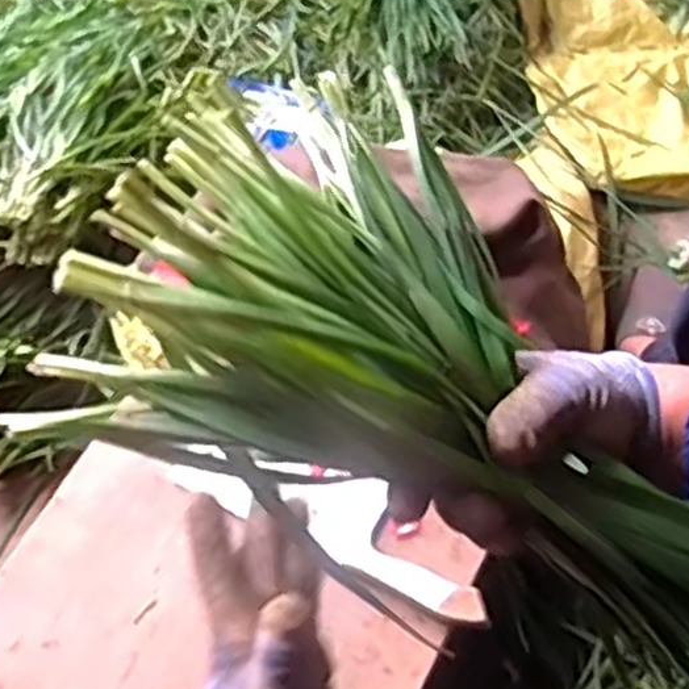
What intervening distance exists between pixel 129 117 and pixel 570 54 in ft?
1.93

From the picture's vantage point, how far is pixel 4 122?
1.16 metres

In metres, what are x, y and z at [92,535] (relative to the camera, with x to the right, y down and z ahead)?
(-0.196, 0.151, 0.809)

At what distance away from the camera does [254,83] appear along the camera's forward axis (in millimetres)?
1333

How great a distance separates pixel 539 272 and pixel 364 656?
1.167 ft

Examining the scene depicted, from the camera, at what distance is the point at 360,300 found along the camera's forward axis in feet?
1.39

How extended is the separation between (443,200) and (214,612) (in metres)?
0.23

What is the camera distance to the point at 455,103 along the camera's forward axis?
4.010ft

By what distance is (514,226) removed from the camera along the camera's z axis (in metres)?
0.82

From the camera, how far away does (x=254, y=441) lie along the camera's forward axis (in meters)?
0.46

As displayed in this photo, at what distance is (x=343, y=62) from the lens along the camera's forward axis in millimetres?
1301

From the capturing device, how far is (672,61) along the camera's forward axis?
1.18 m

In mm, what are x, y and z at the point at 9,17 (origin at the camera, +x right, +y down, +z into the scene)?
(-460, -460, 1364)

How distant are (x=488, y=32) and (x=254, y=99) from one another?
1.110ft

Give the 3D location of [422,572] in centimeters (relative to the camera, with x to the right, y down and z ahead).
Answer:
(6.0, 16.6, 69.7)

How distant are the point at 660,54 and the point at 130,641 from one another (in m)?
0.96

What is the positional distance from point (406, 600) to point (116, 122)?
75.1 cm

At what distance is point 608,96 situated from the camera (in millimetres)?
1173
